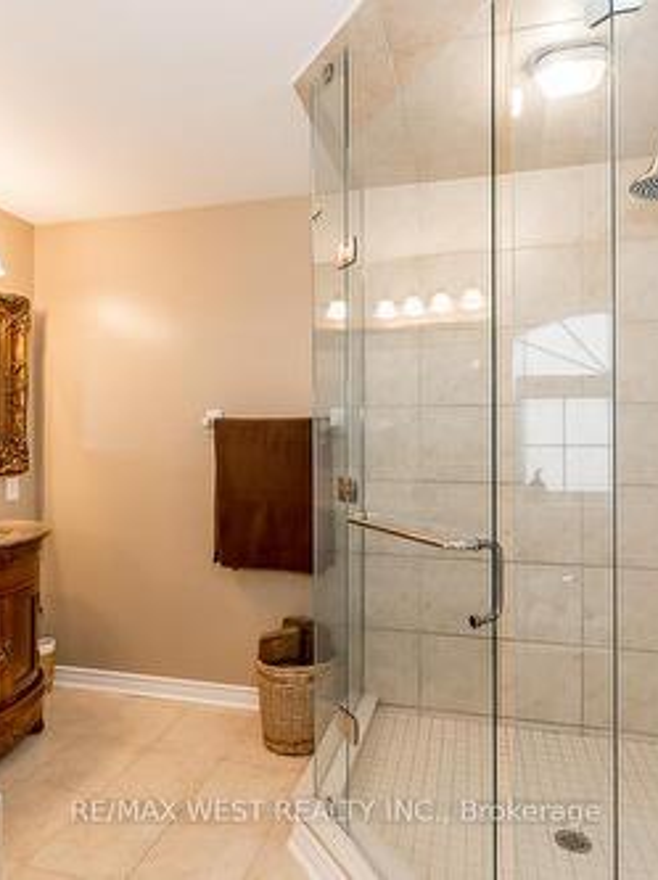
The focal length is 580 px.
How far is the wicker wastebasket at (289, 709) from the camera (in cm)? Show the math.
Edge pixels: (286, 665), (286, 756)
True span ≈ 34.0 cm
Span in the image = 756 − 665 = 91 px
Depth = focal length × true span ÷ span in the image = 580 × 34.0 ÷ 91 = 216.7 cm
